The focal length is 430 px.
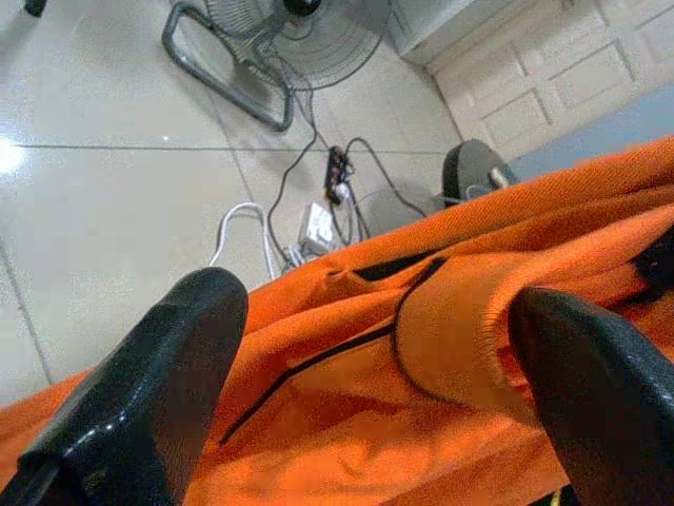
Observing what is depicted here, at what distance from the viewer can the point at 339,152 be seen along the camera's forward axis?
134.4 cm

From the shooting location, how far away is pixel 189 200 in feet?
2.940

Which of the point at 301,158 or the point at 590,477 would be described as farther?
the point at 301,158

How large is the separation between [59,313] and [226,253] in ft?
1.123

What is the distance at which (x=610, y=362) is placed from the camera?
0.070 meters

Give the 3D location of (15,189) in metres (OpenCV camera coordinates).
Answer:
(-0.508, -0.102, 0.669)

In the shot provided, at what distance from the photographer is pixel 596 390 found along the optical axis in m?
0.072

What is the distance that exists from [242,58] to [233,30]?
0.100 meters

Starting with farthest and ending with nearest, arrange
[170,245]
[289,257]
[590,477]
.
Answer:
1. [289,257]
2. [170,245]
3. [590,477]

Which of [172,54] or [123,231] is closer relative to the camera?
[123,231]

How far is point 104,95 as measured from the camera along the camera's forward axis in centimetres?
83.3

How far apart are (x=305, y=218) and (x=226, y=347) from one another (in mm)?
1028

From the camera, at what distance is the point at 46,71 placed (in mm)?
771

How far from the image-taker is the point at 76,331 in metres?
0.672

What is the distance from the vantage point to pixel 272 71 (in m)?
1.172

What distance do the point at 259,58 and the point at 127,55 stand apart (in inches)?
13.23

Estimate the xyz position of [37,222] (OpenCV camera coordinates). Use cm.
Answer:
(-47.8, -5.0, 67.6)

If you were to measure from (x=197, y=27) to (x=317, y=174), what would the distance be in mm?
482

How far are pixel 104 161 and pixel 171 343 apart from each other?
0.853 meters

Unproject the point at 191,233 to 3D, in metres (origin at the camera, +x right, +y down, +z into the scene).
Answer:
(-0.302, -0.042, 0.876)

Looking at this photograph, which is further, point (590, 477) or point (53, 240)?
point (53, 240)

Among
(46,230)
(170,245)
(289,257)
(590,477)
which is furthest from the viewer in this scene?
(289,257)

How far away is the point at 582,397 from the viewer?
7.6 centimetres
